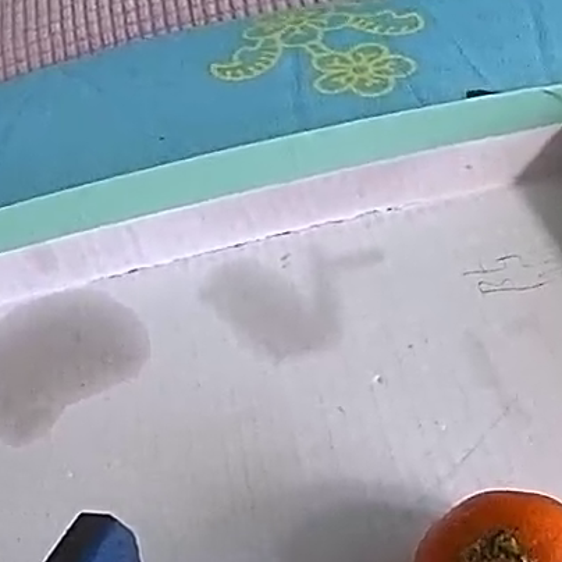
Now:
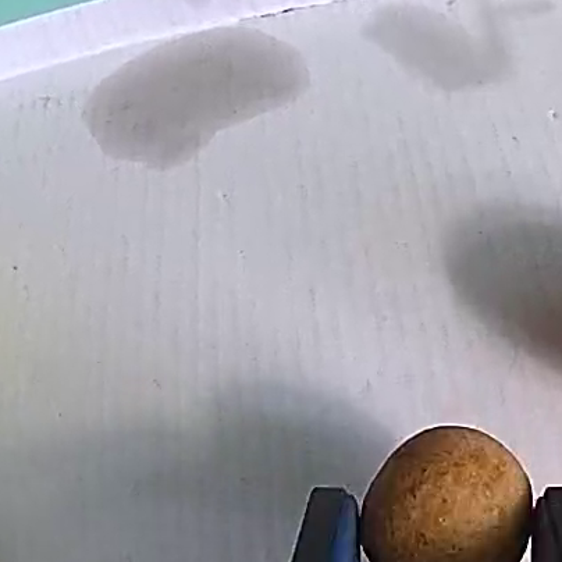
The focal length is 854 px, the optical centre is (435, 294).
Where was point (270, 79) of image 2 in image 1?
[114, 349]
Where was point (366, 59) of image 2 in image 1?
[202, 325]
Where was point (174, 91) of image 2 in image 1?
[27, 361]
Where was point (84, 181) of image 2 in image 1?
out of view
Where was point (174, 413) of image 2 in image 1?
out of view
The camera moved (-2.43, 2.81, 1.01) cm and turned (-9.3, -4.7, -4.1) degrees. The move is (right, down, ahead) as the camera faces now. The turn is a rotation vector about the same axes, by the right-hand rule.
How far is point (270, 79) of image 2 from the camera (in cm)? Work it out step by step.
Match in image 1: (114, 349)
Lens distortion: too large to triangulate
Depth by eye ~ 20.6 cm
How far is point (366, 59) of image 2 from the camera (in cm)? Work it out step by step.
Match in image 1: (202, 325)
Lens distortion: too large to triangulate
Depth by eye ~ 20.7 cm
